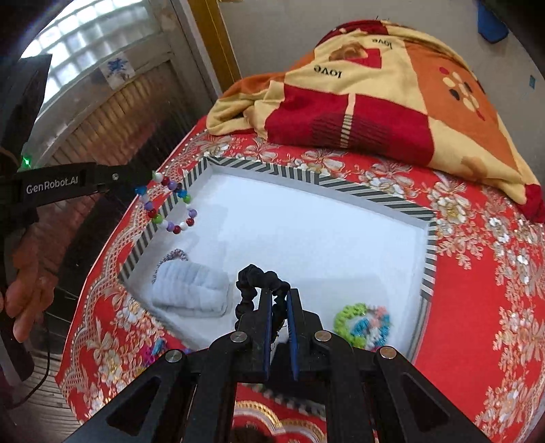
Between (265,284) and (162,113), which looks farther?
(162,113)

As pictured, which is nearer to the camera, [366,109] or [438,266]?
[438,266]

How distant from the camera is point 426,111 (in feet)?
0.75

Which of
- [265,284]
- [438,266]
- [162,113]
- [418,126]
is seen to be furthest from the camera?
[162,113]

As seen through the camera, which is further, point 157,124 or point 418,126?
point 157,124

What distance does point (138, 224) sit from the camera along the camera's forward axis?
1.018 feet

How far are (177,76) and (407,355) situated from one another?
75.1cm

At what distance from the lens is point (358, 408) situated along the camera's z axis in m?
0.04

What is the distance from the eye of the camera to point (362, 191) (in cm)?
22.1

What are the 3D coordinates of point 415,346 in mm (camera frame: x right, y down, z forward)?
(117, 87, 129)

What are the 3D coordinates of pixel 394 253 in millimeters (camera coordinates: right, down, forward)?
(133, 13, 205)

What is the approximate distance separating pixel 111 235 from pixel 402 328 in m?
0.48

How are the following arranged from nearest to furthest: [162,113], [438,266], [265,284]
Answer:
1. [265,284]
2. [438,266]
3. [162,113]

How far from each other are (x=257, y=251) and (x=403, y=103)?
0.33 meters

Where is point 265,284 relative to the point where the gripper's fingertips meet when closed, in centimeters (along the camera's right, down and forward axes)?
(-0.7, -0.9, 0.4)

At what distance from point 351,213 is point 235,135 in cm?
28.6

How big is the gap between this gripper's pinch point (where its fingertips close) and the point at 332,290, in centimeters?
9.2

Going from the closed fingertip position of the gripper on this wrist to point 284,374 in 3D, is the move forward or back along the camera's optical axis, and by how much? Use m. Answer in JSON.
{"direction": "forward", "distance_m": 0.022}

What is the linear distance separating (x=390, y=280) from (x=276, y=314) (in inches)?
5.53

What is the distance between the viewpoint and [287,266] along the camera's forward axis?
22.2 cm

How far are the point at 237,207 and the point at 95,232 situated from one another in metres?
0.38

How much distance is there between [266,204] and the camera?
0.885 ft

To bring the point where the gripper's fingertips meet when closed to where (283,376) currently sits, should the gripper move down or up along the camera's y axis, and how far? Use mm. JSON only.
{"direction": "down", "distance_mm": 76}

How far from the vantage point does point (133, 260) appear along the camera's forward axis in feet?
0.77

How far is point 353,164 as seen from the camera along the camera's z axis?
0.28m

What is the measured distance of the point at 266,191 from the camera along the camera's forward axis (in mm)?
281

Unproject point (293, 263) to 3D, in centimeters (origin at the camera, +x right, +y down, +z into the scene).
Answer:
(2.1, 2.3, 22.3)
